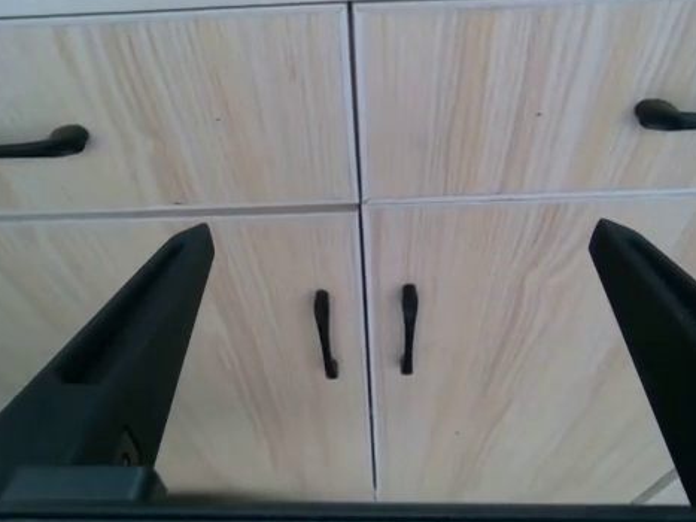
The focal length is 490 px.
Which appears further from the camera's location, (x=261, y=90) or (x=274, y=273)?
(x=274, y=273)

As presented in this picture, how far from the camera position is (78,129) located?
0.289 m

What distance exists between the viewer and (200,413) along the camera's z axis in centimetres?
64.4

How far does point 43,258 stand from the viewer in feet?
1.283

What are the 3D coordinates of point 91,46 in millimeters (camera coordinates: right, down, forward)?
(-132, -110, 252)

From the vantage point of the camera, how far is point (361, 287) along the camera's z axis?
417 mm

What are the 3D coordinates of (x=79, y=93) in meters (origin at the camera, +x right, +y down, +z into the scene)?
(-0.149, -0.093, 0.273)

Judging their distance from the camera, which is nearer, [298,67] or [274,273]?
[298,67]

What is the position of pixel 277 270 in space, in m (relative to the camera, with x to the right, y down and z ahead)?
(-0.058, 0.008, 0.400)

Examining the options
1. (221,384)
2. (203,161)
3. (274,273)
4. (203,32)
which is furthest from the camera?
(221,384)

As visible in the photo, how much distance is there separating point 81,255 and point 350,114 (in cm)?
25.0

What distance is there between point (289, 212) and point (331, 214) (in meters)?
0.030

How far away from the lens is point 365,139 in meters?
0.295

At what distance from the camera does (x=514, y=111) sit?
0.279m

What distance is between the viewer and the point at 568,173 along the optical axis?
318 millimetres

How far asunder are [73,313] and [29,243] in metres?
0.100

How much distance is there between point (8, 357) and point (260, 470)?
1.471 feet

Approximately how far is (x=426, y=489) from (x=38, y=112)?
2.737 feet

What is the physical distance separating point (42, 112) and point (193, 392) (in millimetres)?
390

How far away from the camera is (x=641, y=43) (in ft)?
0.815

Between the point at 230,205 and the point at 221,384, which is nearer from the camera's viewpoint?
the point at 230,205

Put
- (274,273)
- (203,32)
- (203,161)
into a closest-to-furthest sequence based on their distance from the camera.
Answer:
(203,32)
(203,161)
(274,273)

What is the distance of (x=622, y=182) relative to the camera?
12.80 inches
